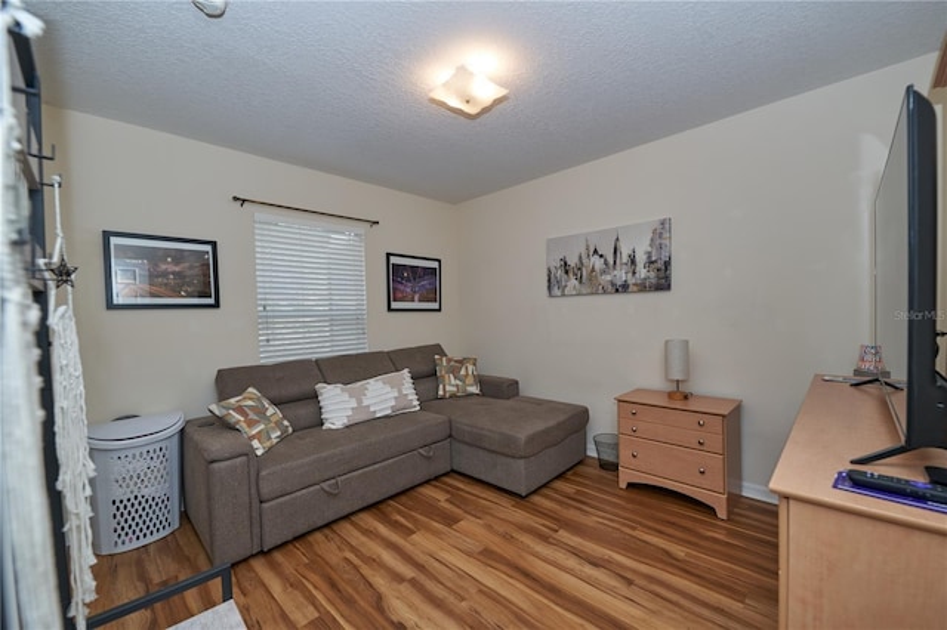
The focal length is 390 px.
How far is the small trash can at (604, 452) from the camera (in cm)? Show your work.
Opposite edges: (605, 433), (605, 470)
Actual size ≈ 29.1 cm
Size in pixels = 470 - 433 = 37 px
Depth = focal length × actual size / size in pixels = 390 × 29.1 / 37 = 306.7 cm
